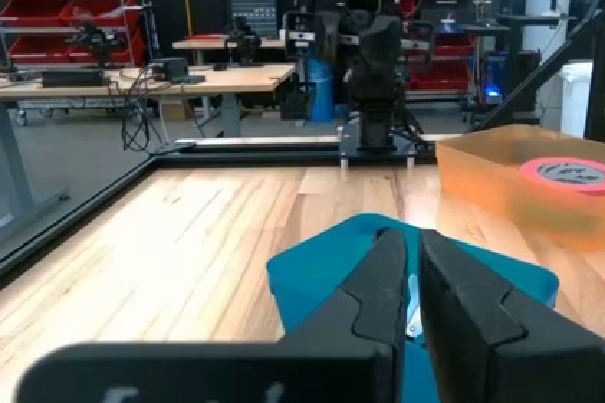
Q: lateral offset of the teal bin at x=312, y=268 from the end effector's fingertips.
59 millimeters left
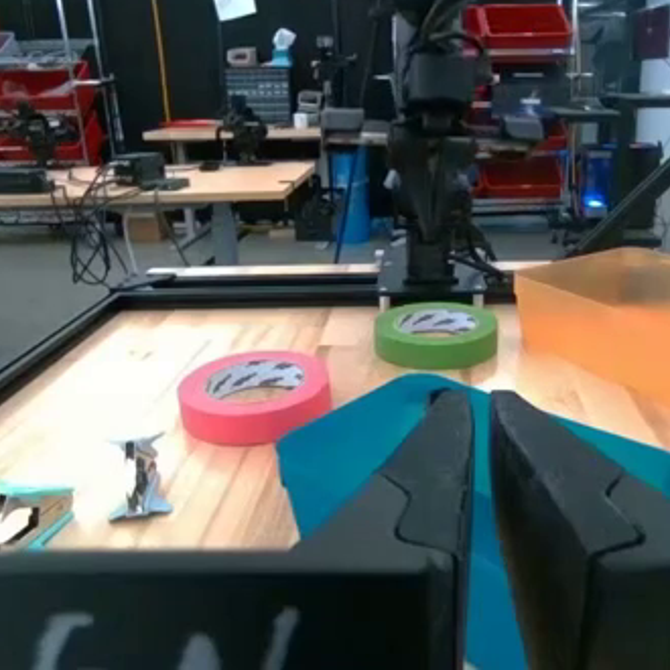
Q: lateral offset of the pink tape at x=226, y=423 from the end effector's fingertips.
152 millimeters left
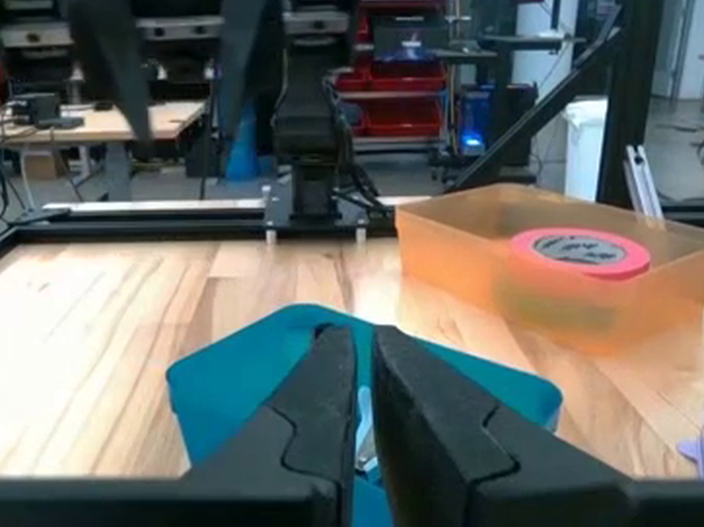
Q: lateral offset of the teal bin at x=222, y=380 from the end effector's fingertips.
62 millimeters left
